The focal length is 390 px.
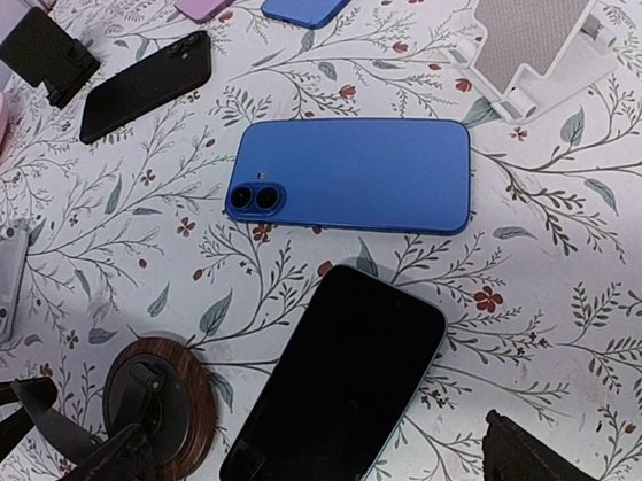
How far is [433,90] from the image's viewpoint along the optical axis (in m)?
0.23

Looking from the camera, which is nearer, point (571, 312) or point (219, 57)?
point (571, 312)

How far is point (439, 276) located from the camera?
200mm

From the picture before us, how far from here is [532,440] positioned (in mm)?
74

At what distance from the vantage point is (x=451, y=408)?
17.7cm

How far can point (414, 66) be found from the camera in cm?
24.4

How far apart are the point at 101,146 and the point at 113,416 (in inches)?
9.13

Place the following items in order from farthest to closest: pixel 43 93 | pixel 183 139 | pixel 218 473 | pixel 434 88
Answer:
pixel 43 93
pixel 183 139
pixel 434 88
pixel 218 473

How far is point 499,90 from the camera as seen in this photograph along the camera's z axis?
20.5 cm

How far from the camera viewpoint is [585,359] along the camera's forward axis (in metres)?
0.16

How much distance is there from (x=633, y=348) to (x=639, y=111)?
0.15 m

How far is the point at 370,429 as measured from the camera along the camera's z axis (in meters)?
0.18

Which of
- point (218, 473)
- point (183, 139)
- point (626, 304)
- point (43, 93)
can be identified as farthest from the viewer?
point (43, 93)

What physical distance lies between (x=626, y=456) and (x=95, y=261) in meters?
0.37

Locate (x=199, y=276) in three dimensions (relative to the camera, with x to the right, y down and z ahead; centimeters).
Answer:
(-7.7, 2.2, 23.9)

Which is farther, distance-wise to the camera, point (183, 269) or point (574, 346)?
point (183, 269)

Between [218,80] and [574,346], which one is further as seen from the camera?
[218,80]

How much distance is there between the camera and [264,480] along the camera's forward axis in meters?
0.18

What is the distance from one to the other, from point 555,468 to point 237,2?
15.70 inches

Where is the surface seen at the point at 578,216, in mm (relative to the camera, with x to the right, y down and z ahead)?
(144, -14, 186)

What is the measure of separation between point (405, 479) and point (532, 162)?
188 millimetres

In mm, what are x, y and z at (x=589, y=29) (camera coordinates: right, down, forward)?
(180, -142, 193)

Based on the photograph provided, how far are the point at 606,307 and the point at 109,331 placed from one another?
1.031 feet
